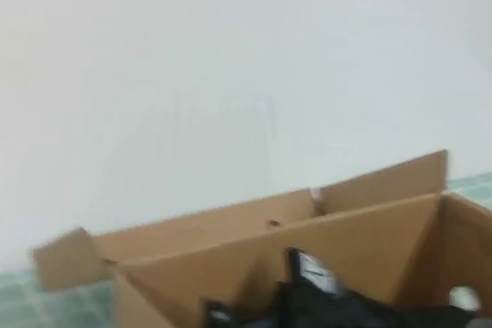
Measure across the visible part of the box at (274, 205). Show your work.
Physical size ≈ 37.6 cm
Opposite edges: (36, 268), (446, 161)
Apparent size = √((446 − 36)² + (268 − 161)²) = 424 px
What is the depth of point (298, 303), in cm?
57.4
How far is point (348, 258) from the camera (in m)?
0.67
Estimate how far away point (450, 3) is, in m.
0.93
